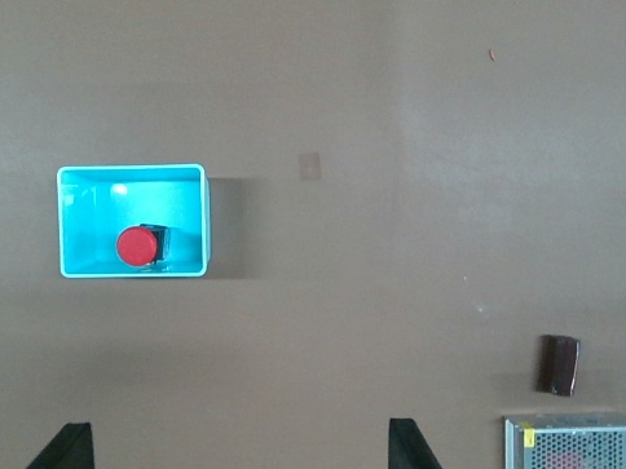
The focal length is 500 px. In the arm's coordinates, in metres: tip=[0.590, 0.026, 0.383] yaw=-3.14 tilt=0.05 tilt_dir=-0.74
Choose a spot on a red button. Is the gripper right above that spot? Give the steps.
Red button: at (137, 240)
Spot straight below the gripper: (279, 280)
Gap right in the picture ~ -0.130 m
Gap up in the picture ~ 0.049 m
Picture right, in the arm's axes = (cos(yaw), sin(yaw)) = (cos(-3.14), sin(-3.14)) = (-1.000, -0.002)
Picture up, in the arm's axes = (-sin(yaw), cos(yaw)) = (0.002, -1.000)
Move = gap right * picture right + gap up * picture up = -0.130 * (-1.000, -0.002) + 0.049 * (0.002, -1.000) = (0.130, -0.049) m
Target = tip + move = (0.590, 0.026) + (0.130, -0.049) = (0.720, -0.023) m
Length of the move = sqrt(0.130**2 + (-0.049)**2) = 0.139 m
Lined up (within 0.02 m)? 0.139 >= 0.02, so no
